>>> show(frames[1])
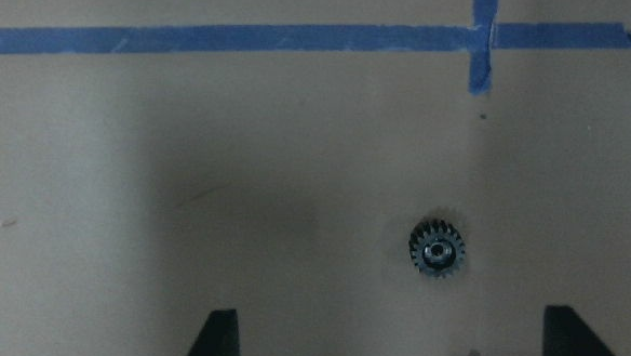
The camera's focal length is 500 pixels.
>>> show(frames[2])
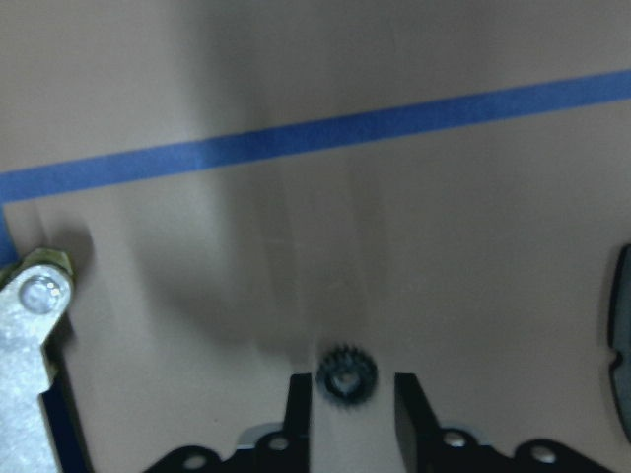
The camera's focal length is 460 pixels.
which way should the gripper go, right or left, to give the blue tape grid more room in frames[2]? Right.
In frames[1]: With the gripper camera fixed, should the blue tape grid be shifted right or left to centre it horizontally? Left.
